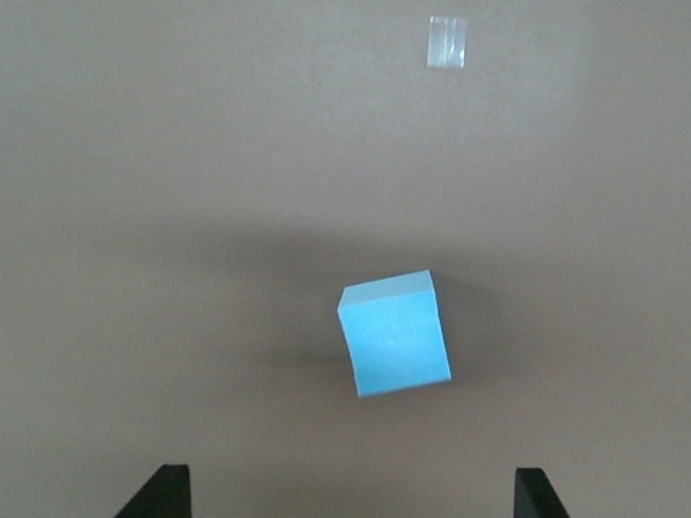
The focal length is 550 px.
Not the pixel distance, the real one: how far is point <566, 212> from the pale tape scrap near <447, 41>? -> Around 14.1 centimetres.
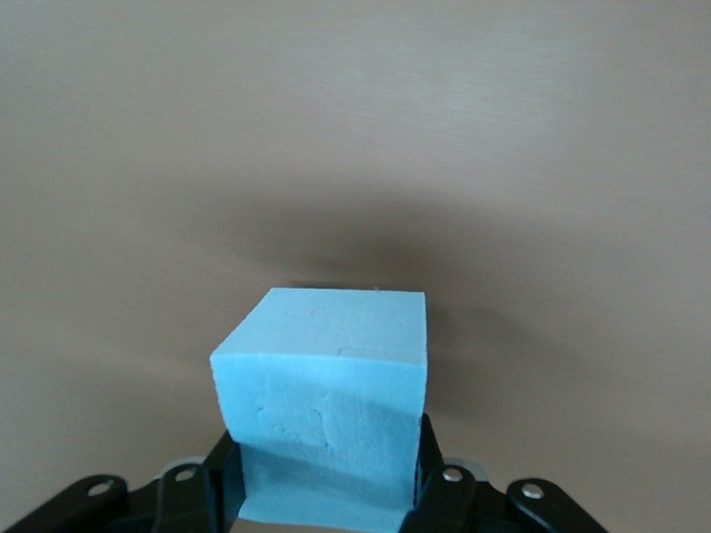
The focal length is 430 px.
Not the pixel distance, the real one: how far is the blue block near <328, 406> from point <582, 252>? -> Around 12.6 centimetres.
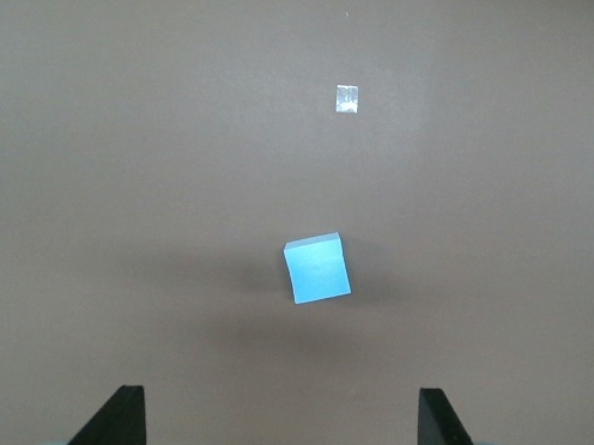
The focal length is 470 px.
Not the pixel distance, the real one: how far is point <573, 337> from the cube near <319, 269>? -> Around 33.0 centimetres.
